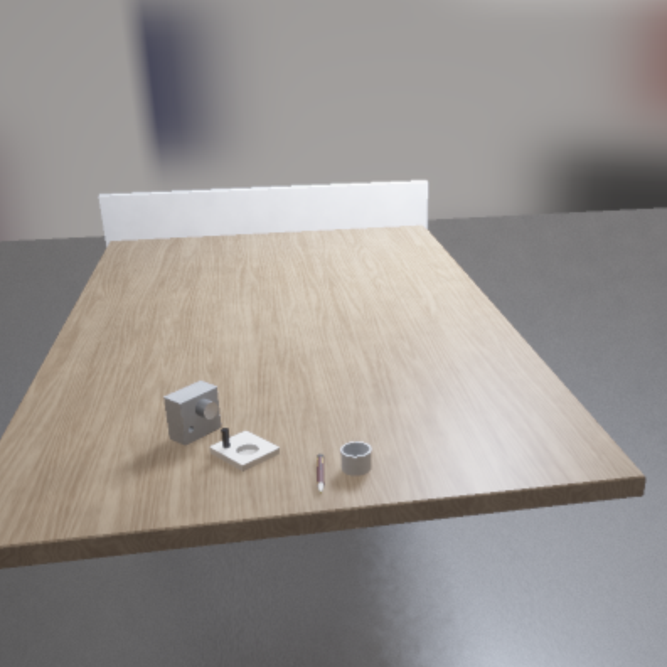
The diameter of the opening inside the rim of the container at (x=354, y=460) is 34 millimeters.
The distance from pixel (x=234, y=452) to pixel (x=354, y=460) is 160 millimeters.
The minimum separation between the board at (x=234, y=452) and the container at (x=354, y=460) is 88 millimeters.
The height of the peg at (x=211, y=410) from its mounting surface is 17 millimeters.
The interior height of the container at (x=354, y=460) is 23 millimeters.
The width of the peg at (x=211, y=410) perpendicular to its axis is 24 millimeters.
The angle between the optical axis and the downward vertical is 69 degrees.
